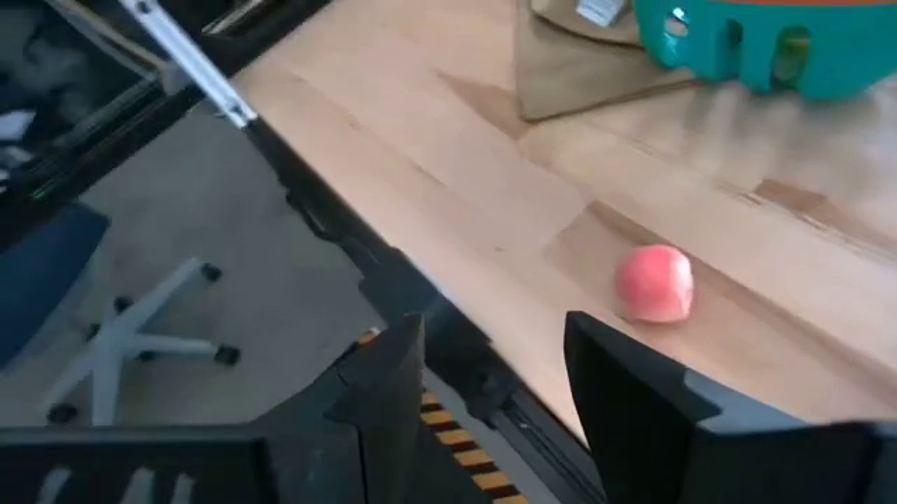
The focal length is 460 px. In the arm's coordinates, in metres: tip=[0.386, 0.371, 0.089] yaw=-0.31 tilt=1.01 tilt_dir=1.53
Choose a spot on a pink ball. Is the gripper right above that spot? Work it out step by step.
Pink ball: at (655, 284)
Where the gripper would land: (574, 424)
Offset right in the picture ≈ 0.042 m
Offset up in the picture ≈ 0.044 m
Picture right, in the arm's axes = (cos(yaw), sin(yaw)) = (cos(-0.31), sin(-0.31)) = (0.952, -0.305)
Picture up, in the arm's axes = (-sin(yaw), cos(yaw)) = (0.305, 0.952)
Move = offset right × picture right + offset up × picture up = 0.042 × (0.952, -0.305) + 0.044 × (0.305, 0.952) = (0.053, 0.029) m
Target = tip + move = (0.386, 0.371) + (0.053, 0.029) = (0.439, 0.400) m
Distance to move = √(0.053² + 0.029²) = 0.060 m
Lined up (within 0.02 m)? 0.060 ≥ 0.02, so no
